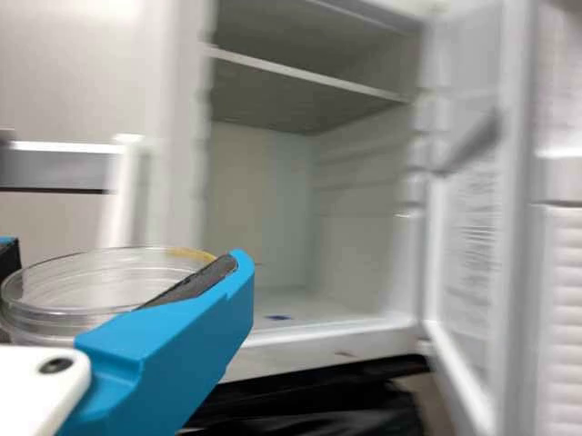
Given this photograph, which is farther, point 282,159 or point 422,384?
point 282,159

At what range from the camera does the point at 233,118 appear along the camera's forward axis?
622 millimetres

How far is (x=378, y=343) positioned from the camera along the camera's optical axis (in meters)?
0.434

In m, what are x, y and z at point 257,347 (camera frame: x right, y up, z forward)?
(-0.030, -0.119, 0.374)

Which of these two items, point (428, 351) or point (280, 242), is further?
point (280, 242)

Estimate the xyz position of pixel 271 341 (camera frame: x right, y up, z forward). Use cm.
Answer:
(-1.8, -11.5, 38.1)

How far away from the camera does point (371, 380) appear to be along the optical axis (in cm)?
43.6

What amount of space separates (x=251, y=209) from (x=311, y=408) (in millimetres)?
338

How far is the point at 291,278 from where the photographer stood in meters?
0.707

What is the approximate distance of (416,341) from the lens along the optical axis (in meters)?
0.465

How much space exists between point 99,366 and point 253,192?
0.598 meters

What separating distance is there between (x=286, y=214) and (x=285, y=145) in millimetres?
116

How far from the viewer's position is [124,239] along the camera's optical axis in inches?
15.16

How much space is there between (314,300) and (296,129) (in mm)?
273

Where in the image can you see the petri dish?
[83, 313]

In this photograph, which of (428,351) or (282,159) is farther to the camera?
(282,159)

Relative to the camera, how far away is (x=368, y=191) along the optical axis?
1.873 feet

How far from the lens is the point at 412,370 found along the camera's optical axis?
45.9 centimetres
